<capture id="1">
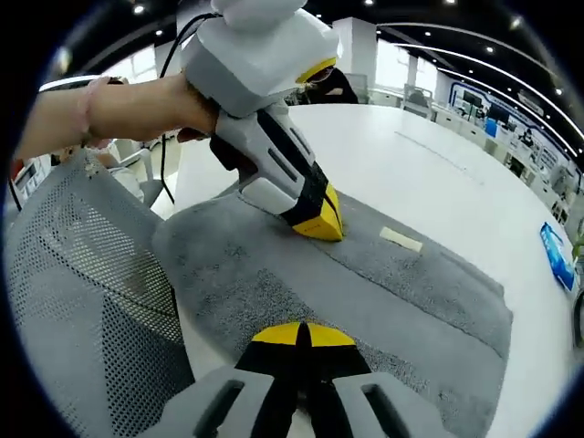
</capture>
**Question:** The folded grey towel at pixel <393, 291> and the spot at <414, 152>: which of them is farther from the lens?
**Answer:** spot at <414, 152>

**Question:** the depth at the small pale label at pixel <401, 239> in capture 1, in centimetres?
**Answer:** 16.3

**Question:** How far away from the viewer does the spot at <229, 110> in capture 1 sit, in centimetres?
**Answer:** 7.9

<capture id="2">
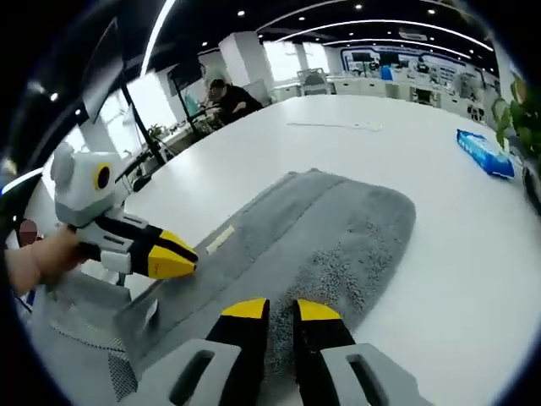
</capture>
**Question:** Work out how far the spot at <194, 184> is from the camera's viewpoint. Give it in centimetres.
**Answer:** 36.4

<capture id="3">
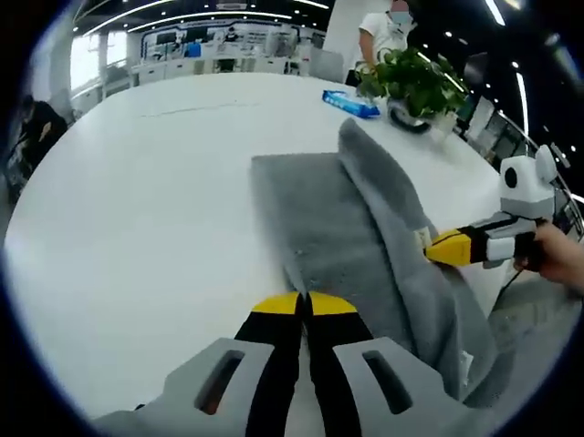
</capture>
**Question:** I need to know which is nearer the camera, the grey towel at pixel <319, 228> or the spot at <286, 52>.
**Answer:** grey towel at pixel <319, 228>

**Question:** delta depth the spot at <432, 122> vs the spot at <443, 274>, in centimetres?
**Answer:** 32.5

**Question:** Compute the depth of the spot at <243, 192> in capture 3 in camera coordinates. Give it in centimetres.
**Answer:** 19.7

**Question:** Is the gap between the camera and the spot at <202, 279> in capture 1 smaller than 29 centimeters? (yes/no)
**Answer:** Yes.

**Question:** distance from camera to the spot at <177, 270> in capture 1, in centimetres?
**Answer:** 12.9

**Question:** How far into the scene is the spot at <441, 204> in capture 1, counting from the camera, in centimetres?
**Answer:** 22.2

